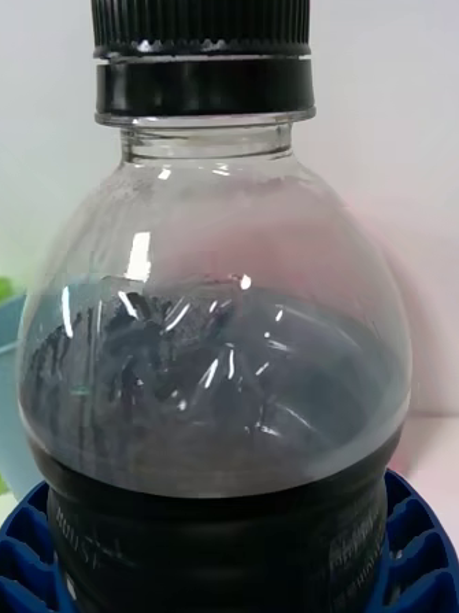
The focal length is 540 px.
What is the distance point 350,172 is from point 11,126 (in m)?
0.372

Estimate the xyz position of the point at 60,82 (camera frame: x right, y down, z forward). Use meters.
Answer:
(-0.167, -0.221, 0.523)

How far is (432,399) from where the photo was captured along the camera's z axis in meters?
0.510

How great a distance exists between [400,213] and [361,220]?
33 mm

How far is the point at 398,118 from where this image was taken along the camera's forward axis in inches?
16.10

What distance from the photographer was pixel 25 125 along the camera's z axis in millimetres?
568

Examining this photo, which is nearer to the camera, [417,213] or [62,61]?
[417,213]

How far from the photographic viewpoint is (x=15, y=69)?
0.539 m

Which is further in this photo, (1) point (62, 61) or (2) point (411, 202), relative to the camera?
(1) point (62, 61)

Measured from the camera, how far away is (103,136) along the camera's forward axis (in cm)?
53.2

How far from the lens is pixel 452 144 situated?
0.401m

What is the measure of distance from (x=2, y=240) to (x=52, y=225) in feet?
0.320

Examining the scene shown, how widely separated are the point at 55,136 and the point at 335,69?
302mm

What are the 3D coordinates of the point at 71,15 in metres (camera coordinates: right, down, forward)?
(-0.145, -0.268, 0.485)

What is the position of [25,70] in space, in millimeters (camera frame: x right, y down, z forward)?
(-208, -240, 535)

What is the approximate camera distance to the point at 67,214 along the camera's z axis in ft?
1.974

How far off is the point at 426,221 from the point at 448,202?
22 millimetres

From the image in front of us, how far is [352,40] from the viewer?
0.397 m

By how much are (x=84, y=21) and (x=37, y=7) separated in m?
0.054

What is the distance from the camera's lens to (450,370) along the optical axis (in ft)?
1.603
